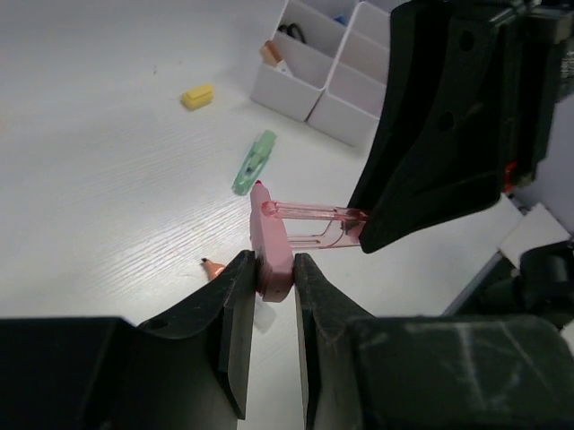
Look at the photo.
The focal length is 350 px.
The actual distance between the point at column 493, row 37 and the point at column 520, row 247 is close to five hundred sixty-eight millimetres.
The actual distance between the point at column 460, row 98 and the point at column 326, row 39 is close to four hundred twenty-five millimetres.
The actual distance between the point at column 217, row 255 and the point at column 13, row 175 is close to two hundred twenty-five millimetres.
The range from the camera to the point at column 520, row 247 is five hundred ninety millimetres.
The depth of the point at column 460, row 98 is one hundred forty-seven millimetres.
